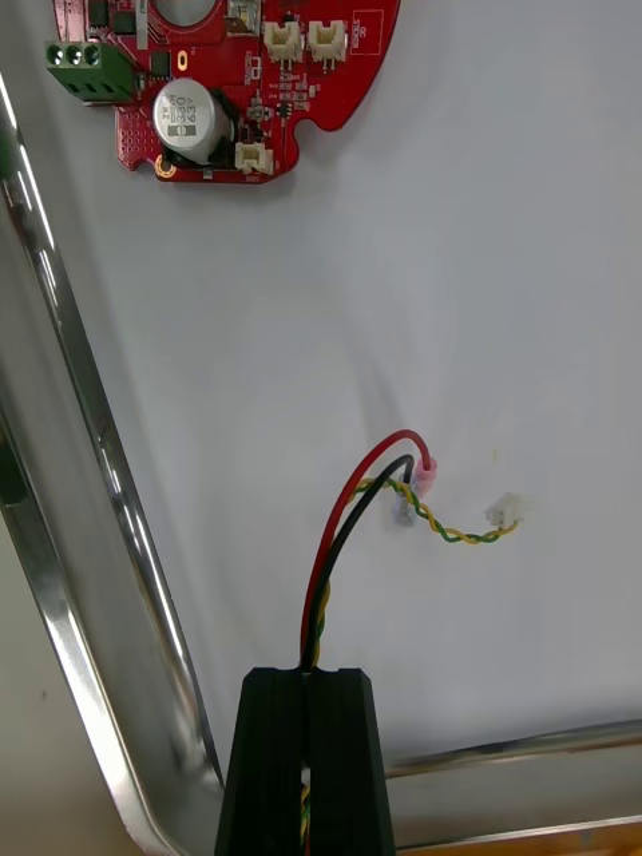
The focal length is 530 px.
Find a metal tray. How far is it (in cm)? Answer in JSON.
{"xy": [80, 575], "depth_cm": 15.5}
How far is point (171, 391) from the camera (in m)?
0.164
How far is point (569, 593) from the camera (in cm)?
17.4
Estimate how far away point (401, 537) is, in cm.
17.2
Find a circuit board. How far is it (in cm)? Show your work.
Pixel: (286, 100)
Endpoints: (67, 92), (368, 92)
Apparent span = 368 - 67 = 301 px
Actual span ≈ 7.9 cm
Depth = focal length · actual span / apparent span = 530 · 7.9 / 301 = 13.9 cm
